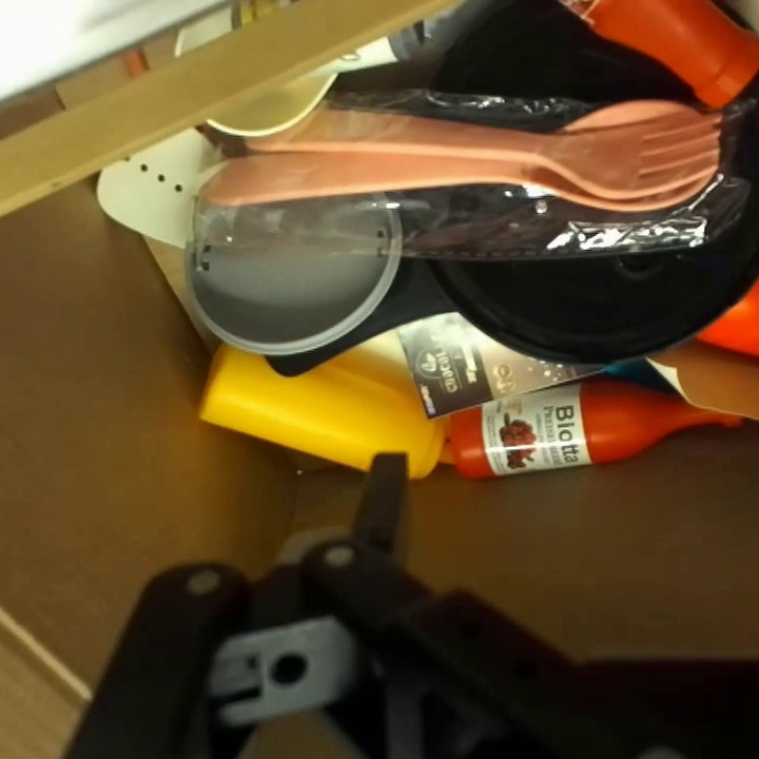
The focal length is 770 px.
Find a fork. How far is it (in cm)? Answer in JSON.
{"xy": [626, 161], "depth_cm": 23.4}
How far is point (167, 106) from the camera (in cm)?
17.3
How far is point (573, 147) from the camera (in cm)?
23.6
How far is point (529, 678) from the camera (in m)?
0.084
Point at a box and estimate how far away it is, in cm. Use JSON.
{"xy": [13, 475], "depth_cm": 19.3}
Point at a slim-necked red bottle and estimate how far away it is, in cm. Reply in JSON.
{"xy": [589, 423], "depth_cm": 30.2}
